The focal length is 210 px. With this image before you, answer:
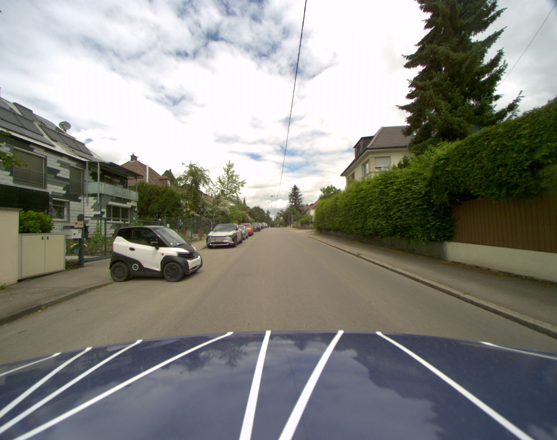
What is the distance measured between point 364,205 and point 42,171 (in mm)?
20651

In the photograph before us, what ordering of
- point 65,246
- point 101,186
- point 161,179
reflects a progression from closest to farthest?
1. point 65,246
2. point 101,186
3. point 161,179

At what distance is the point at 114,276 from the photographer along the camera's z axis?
18.7 ft

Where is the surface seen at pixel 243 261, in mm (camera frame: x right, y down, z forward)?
(-1532, 1823, 9186)

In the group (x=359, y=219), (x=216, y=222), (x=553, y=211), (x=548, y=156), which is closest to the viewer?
(x=548, y=156)

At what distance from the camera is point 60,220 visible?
6.35 m

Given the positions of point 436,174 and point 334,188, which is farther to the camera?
point 334,188

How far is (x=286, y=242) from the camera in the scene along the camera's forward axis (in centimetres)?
1781

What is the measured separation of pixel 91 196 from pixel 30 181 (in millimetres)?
3750

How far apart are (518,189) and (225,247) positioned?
1350cm

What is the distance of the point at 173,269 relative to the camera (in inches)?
221

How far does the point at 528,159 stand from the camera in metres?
4.19

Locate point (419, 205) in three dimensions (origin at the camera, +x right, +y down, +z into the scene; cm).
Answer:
(473, -48, 746)

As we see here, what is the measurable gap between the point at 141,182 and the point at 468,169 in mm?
27981

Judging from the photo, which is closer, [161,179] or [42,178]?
[42,178]

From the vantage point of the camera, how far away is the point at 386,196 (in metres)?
9.44

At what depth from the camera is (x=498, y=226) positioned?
5.55 meters

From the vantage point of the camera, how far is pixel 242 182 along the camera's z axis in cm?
3256

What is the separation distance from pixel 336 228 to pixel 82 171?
69.0 feet

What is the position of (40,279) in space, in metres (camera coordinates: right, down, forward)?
(-6.53, 1.62, 5.54)

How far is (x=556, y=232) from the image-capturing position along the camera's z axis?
4.48 m

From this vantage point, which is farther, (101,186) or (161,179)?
(161,179)

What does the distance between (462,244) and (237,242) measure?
37.8 feet
